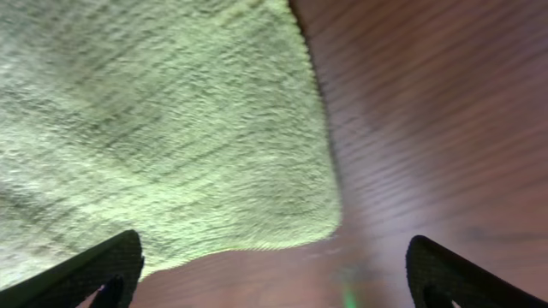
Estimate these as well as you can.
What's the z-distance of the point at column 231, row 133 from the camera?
102 mm.
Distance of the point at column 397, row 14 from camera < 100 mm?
Yes.
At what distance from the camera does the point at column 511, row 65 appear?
83 mm.
